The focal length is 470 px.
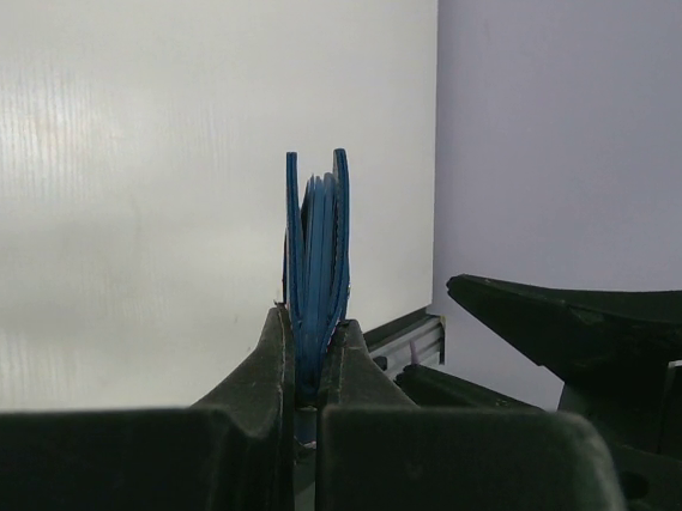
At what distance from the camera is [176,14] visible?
0.38 m

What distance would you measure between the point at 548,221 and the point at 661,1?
1.036ft

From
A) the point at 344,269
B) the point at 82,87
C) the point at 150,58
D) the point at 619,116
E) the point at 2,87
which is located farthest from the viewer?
the point at 619,116

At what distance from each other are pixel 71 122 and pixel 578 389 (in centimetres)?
34.6

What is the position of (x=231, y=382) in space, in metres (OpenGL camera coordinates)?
(-0.020, -0.024, -0.087)

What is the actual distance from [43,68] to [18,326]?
166 mm

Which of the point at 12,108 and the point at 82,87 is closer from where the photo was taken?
the point at 12,108

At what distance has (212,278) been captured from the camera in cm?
42.8

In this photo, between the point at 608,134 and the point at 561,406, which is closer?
the point at 561,406

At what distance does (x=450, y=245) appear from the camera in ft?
2.68

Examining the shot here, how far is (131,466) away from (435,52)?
0.83 m

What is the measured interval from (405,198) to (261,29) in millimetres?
341

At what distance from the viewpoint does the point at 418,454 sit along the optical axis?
3.0cm

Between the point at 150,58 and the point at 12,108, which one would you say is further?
the point at 150,58

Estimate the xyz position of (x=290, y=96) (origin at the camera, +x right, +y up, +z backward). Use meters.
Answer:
(-0.052, 0.166, -0.494)

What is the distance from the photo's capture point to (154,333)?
38.2 cm

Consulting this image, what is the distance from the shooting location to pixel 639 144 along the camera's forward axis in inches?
25.13

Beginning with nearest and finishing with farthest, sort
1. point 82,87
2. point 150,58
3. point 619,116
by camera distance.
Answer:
point 82,87, point 150,58, point 619,116

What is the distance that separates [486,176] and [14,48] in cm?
64.7

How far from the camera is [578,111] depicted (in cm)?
67.7

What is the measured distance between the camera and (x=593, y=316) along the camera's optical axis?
17.8cm

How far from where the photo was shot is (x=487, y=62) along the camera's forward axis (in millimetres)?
743

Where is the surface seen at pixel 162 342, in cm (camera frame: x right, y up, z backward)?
(-14.9, -7.3, -39.0)
